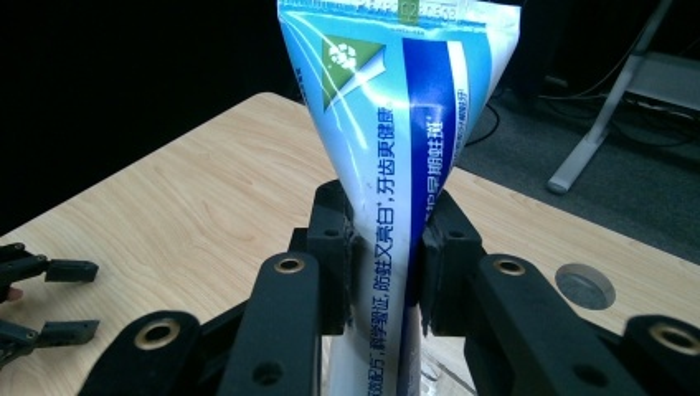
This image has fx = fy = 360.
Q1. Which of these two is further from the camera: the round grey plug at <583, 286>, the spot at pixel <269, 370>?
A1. The round grey plug at <583, 286>

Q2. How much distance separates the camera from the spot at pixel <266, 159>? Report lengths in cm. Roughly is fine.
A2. 49 centimeters

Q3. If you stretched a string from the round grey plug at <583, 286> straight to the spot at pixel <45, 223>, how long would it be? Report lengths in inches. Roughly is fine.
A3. 24 inches

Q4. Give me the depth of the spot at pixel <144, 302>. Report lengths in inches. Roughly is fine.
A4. 14 inches

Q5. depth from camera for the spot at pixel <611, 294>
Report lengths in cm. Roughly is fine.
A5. 32 centimeters

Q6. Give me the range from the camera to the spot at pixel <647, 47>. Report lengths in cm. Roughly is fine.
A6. 117 centimeters

